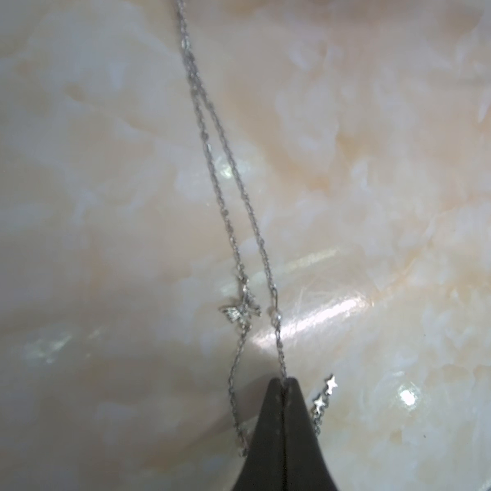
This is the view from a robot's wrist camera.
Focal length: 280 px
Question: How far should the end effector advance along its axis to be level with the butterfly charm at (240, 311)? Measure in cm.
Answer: Something like 1.0 centimeters.

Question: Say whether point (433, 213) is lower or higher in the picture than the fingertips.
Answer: Point (433, 213) is higher in the picture.

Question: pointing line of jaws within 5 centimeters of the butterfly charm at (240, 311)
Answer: Yep

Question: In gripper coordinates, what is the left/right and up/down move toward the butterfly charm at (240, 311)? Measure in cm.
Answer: It's 1.5 centimeters left and 2.6 centimeters up.

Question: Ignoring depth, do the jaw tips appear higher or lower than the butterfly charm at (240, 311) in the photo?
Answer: In the photo, the jaw tips appear lower than the butterfly charm at (240, 311).

